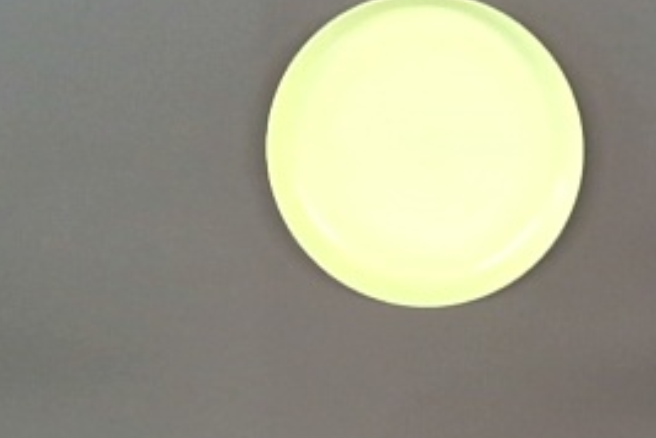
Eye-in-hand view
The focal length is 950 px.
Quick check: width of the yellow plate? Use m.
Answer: 0.185 m
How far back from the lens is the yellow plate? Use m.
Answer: 0.561 m
